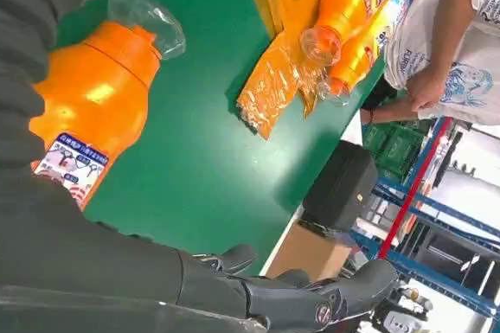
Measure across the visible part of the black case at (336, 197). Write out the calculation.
Actual size ≈ 21.4 cm
Edge pixels: (322, 225), (363, 148)
Size in the image = √((363 - 322)² + (225 - 148)²) = 87 px
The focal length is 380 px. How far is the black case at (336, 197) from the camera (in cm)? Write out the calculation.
Depth = focal length · actual size / size in the image = 380 · 21.4 / 87 = 93.5 cm
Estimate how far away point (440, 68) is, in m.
0.889
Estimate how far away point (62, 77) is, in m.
0.247
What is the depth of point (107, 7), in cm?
28.3
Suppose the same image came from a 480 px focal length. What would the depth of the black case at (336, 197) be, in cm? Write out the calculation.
Depth = focal length · actual size / size in the image = 480 · 21.4 / 87 = 118.1 cm
